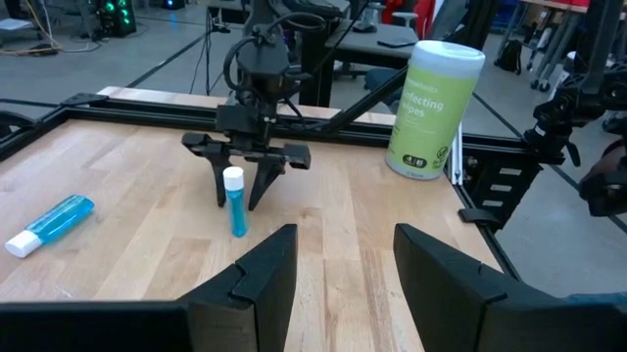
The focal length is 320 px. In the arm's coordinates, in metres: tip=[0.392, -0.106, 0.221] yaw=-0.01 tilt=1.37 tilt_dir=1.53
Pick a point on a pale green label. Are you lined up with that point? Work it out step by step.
Pale green label: at (436, 93)
Where the gripper would land if lowered straight down: below the image
Offset right in the image: about 0.180 m
Offset up in the image: about 0.396 m
Image right, in the arm's axes = (cos(yaw), sin(yaw)) = (cos(-0.01), sin(-0.01)) = (1.000, -0.010)
Image up, in the arm's axes = (-sin(yaw), cos(yaw)) = (0.010, 1.000)
Move = offset right * image right + offset up * image up = 0.180 * (1.000, -0.010) + 0.396 * (0.010, 1.000) = (0.184, 0.394) m
Target = tip + move = (0.392, -0.106) + (0.184, 0.394) = (0.576, 0.288) m
Distance to move = sqrt(0.184^2 + 0.394^2) = 0.435 m
Lined up (within 0.02 m)? 0.435 >= 0.02, so no
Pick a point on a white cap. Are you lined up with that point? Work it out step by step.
White cap: at (24, 242)
Where the gripper would land if lowered straight down: below the image
Offset right in the image: about -0.306 m
Offset up in the image: about 0.173 m
Image right, in the arm's axes = (cos(yaw), sin(yaw)) = (cos(-0.01), sin(-0.01)) = (1.000, -0.010)
Image up, in the arm's axes = (-sin(yaw), cos(yaw)) = (0.010, 1.000)
Move = offset right * image right + offset up * image up = -0.306 * (1.000, -0.010) + 0.173 * (0.010, 1.000) = (-0.304, 0.176) m
Target = tip + move = (0.392, -0.106) + (-0.304, 0.176) = (0.088, 0.070) m
Distance to move = sqrt((-0.304)^2 + 0.176^2) = 0.351 m
Lined up (within 0.02 m)? 0.351 >= 0.02, so no
